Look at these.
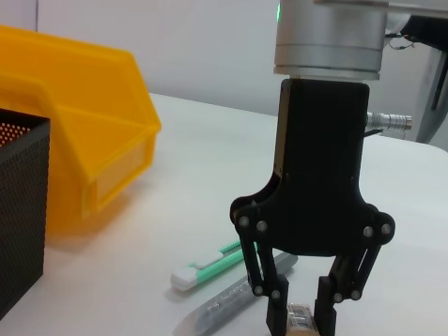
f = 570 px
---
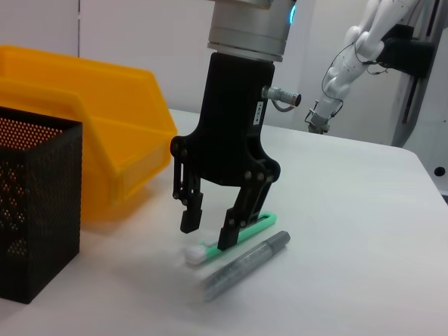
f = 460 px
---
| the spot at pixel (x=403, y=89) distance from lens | 199 cm |
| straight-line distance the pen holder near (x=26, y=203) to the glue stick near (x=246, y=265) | 17 cm |
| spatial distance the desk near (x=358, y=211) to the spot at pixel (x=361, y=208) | 1 cm |
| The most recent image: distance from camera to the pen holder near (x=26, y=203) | 28 cm |
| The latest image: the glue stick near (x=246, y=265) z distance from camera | 36 cm |
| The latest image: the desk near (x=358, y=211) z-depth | 51 cm |
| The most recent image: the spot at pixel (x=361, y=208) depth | 52 cm |
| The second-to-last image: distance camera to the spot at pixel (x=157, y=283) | 39 cm |
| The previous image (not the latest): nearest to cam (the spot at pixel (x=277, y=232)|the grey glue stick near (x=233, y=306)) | the spot at pixel (x=277, y=232) |
